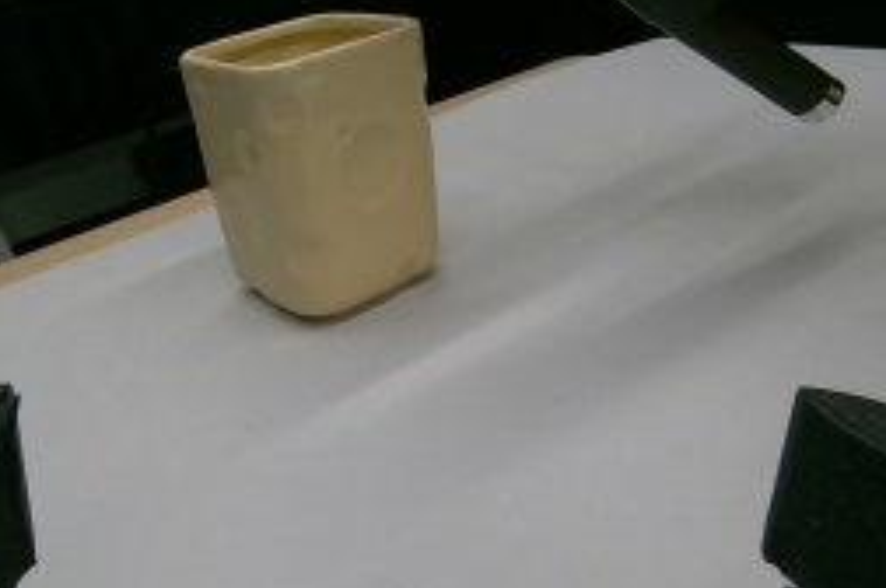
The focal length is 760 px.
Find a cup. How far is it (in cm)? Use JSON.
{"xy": [302, 85], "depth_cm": 27.8}
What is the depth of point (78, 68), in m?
1.659
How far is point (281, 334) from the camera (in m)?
0.340
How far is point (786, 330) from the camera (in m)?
0.288
